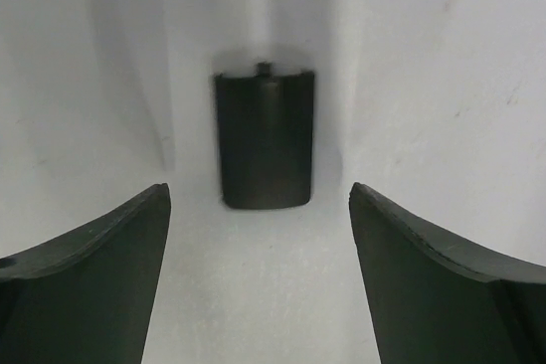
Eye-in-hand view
<question>Distance from the jaw tips to the silvery-dark battery seen at (265, 108) along the approach axis? Roughly is fine.</question>
<answer>Approx. 2 cm.</answer>
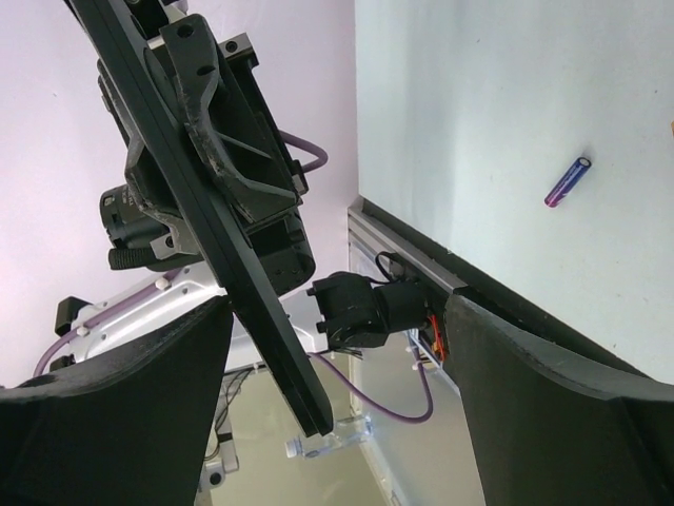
<question>Distance from the jaw tips to the purple-blue battery seen at (581, 166) along the approach axis? Roughly is fine.</question>
<answer>Approx. 14 cm.</answer>
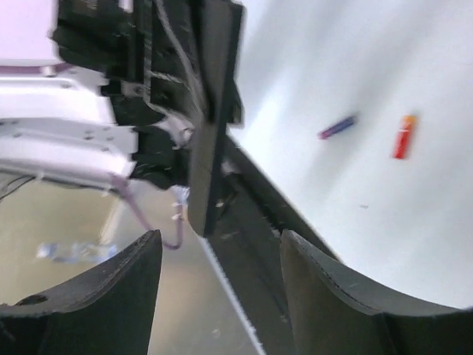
<question>Distance from the jaw tips to the red-orange battery seen at (409, 122) along the approach axis? Roughly is fine.</question>
<answer>Approx. 18 cm.</answer>
